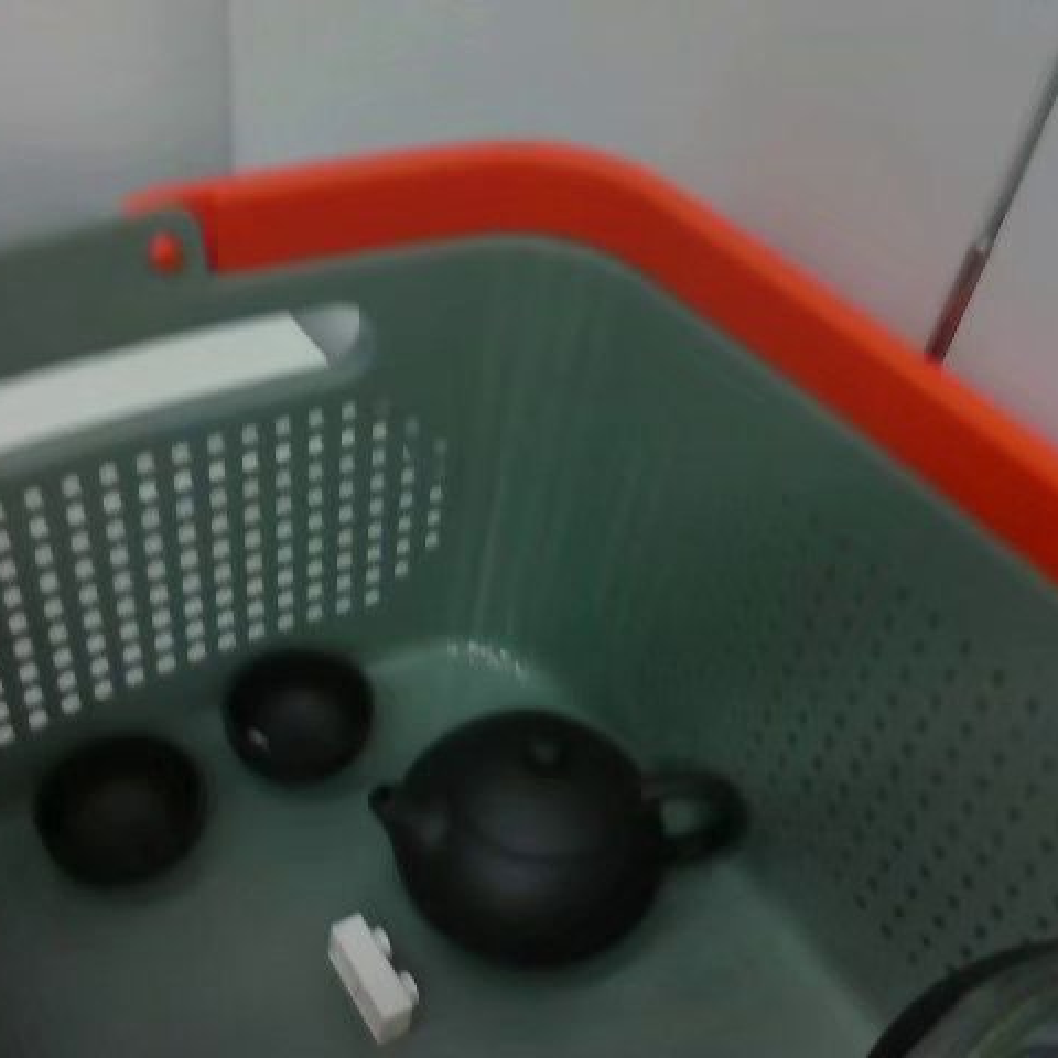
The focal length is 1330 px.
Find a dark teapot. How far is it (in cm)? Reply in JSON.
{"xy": [532, 843], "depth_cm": 38.7}
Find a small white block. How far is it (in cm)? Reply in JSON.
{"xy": [384, 992], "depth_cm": 37.9}
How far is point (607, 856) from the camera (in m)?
0.392
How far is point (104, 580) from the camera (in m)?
0.396
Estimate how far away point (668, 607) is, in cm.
43.2
